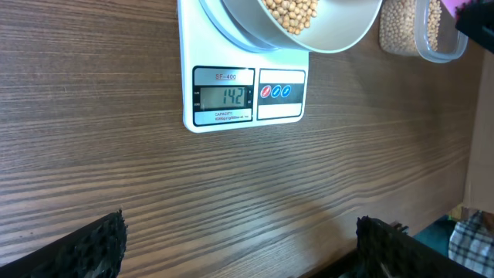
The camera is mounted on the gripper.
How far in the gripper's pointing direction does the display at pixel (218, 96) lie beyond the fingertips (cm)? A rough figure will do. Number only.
16
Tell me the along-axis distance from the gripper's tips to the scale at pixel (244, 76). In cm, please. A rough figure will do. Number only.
18
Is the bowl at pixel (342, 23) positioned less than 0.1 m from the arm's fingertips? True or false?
false
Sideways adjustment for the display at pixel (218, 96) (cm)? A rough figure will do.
left: 3
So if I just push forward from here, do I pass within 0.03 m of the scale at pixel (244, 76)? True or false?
true
